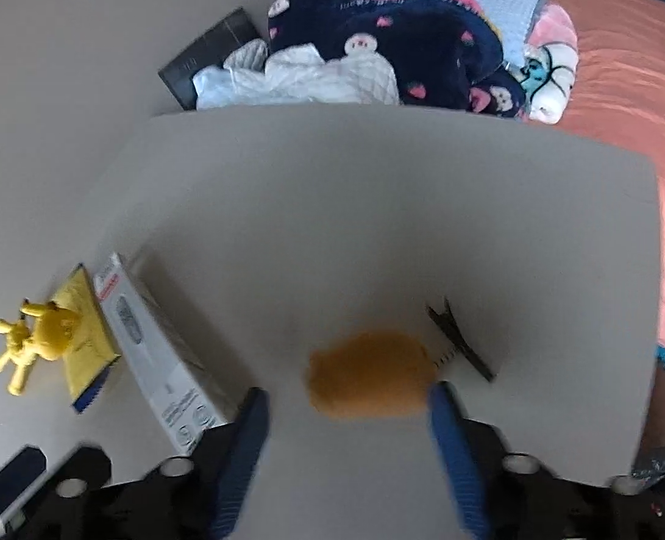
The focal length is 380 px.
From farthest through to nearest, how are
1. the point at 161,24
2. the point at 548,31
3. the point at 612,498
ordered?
the point at 548,31 → the point at 161,24 → the point at 612,498

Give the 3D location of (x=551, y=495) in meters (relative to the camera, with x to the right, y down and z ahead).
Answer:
(0.046, 0.046, 0.058)

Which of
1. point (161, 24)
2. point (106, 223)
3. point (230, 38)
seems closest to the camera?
point (106, 223)

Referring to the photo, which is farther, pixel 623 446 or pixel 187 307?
pixel 187 307

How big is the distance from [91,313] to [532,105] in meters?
0.633

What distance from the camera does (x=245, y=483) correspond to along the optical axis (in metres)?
0.085

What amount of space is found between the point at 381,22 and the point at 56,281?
431 mm

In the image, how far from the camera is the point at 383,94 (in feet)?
1.121

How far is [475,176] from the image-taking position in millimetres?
182

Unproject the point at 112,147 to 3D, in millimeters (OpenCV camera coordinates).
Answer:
(-250, -144, 358)

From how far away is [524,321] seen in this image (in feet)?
0.450

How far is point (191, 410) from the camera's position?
13.7 centimetres

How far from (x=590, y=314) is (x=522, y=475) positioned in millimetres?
94

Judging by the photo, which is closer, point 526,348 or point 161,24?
point 526,348

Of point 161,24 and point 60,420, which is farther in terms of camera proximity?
point 161,24

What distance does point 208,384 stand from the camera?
15.4 cm

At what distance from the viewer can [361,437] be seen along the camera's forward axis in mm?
135

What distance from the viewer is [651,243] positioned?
131 millimetres

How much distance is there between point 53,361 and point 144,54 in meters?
0.344

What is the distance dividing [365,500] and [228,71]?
46.9cm

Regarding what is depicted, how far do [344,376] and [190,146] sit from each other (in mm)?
267

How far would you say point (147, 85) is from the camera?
0.367 m

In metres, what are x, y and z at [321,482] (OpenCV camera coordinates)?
(-0.005, 0.083, 0.130)
